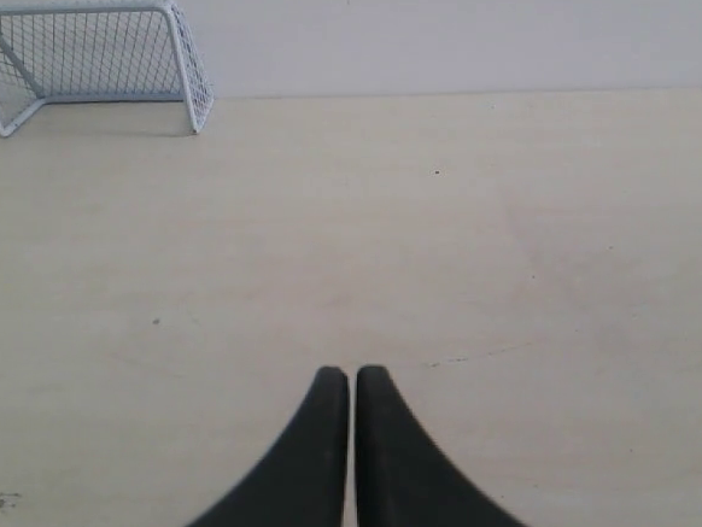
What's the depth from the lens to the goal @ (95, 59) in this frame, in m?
~0.628 metres
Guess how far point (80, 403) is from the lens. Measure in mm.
~335 millimetres
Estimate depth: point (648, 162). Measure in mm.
~523 millimetres
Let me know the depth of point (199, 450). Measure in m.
~0.307 metres
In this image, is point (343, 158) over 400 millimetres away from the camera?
Yes
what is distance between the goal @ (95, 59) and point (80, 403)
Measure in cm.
~43.0 centimetres
